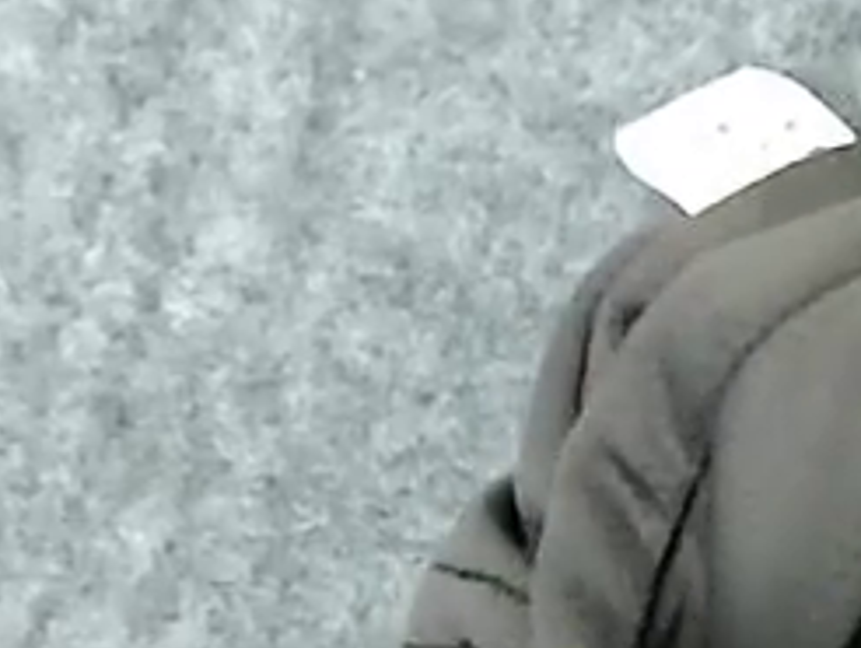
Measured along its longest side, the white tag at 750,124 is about 1.7 cm.
